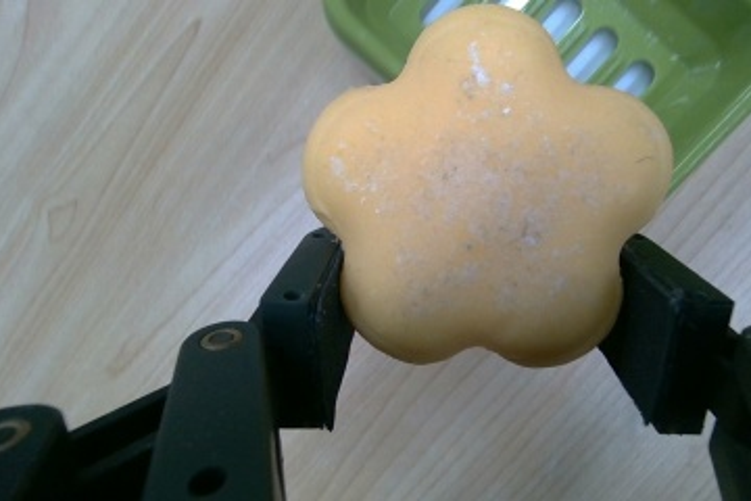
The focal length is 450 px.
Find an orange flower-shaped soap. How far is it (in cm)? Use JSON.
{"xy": [489, 170], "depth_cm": 7.5}
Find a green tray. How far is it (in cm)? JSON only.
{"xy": [693, 55], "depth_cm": 14.5}
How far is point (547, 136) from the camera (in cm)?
7.5
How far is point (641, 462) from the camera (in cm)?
17.7
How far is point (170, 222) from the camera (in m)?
0.187
